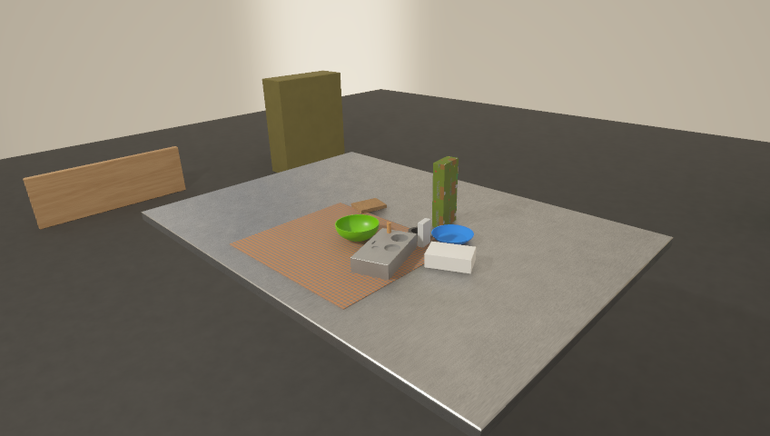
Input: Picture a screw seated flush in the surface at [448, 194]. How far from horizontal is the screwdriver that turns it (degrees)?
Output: 0 degrees.
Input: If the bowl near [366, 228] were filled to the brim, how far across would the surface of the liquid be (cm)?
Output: 10.6 centimetres.
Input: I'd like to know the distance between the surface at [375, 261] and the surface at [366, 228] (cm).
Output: 22.9 centimetres.
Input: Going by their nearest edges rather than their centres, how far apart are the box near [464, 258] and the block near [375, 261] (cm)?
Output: 4.5 centimetres.
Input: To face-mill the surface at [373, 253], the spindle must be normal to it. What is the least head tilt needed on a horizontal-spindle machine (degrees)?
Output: 89 degrees.
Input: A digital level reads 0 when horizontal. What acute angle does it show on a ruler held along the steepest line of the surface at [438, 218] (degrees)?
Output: 90 degrees.
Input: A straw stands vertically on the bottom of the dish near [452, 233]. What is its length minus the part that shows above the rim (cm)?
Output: 1.5 centimetres.
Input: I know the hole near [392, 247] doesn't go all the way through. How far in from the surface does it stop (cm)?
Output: 0.6 centimetres.
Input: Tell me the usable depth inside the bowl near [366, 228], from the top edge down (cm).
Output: 3.7 centimetres.
